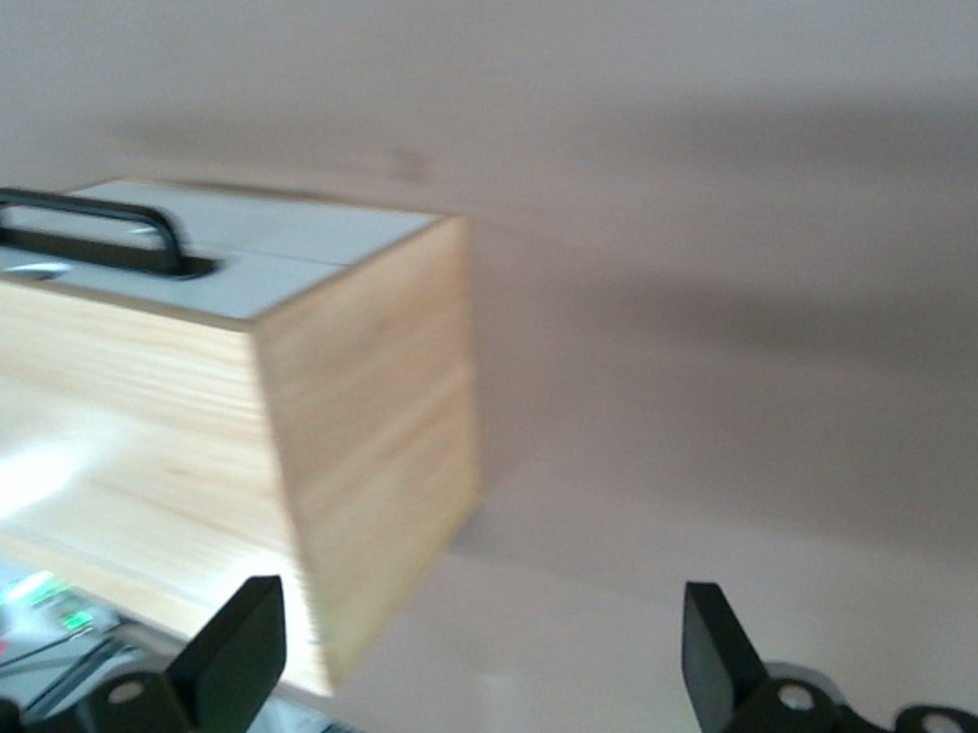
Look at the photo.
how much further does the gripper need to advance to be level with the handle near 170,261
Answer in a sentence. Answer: In the gripper's forward direction, the gap from the tips to the handle near 170,261 measures 21.3 cm.
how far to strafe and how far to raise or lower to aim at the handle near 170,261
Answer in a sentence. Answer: Lining the jaws up with the handle near 170,261 requires a translation of 18.4 cm to the left and 8.2 cm up.
